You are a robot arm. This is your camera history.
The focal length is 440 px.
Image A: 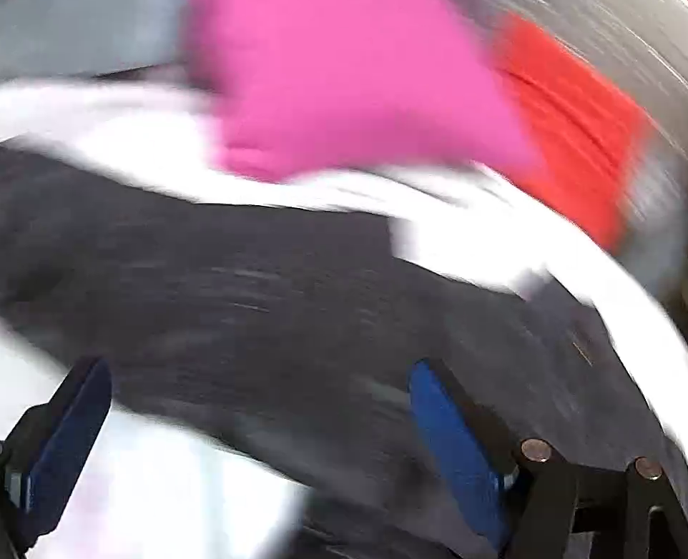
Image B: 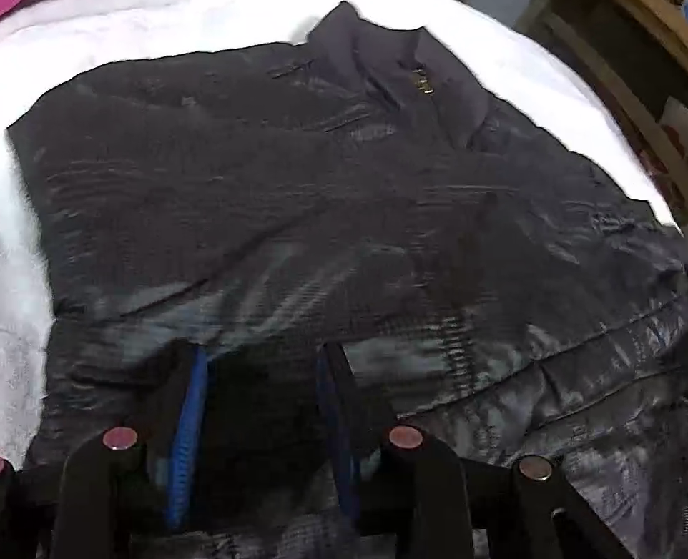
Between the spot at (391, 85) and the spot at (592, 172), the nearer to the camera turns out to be the spot at (391, 85).
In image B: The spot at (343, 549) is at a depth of 13.8 cm.
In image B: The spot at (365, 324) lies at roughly 15.4 cm from the camera.
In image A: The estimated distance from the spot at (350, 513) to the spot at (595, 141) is 88.1 cm.
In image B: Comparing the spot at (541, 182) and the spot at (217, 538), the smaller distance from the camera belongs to the spot at (217, 538).
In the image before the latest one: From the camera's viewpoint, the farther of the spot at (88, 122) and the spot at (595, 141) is the spot at (595, 141).
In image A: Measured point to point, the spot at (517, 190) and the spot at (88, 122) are 59.8 cm apart.
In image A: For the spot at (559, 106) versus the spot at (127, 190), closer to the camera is the spot at (127, 190).
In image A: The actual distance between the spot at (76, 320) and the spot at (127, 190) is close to 10.9 cm.
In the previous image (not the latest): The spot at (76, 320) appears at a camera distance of 20.1 cm.
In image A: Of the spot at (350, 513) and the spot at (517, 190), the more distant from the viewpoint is the spot at (517, 190).
